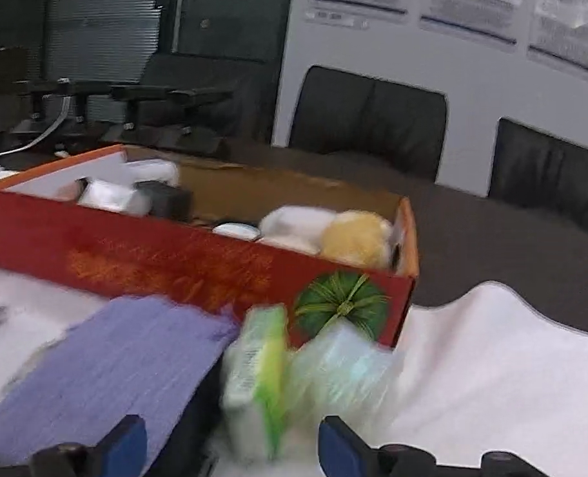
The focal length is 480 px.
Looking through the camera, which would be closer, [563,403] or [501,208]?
[563,403]

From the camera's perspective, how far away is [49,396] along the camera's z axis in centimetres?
18.1

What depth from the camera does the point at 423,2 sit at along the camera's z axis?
8.298ft

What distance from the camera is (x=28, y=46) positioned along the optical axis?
325.6 centimetres

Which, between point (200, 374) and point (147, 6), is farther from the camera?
point (147, 6)

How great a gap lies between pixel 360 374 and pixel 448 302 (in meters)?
0.252

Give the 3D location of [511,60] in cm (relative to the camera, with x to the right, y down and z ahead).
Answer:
(128.4, -107.3, 248.0)

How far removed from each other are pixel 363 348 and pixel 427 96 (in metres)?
1.353

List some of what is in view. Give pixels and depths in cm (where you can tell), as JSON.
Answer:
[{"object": "clear plastic bag", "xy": [340, 369]}, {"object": "black pouch", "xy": [175, 465], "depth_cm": 16.4}, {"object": "green-and-white packet", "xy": [256, 388], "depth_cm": 19.2}, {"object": "purple cloth", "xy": [117, 369], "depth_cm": 19.9}]

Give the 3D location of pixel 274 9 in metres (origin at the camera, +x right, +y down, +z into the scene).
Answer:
(-0.081, -1.455, 2.796)

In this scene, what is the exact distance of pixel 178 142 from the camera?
718 mm

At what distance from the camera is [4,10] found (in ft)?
10.511

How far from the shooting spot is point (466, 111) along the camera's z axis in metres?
2.647

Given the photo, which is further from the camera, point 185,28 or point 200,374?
point 185,28

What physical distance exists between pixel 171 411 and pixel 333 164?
806 mm

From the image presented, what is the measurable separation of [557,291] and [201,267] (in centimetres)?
45.1

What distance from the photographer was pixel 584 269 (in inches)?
25.47

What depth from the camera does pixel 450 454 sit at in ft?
0.748
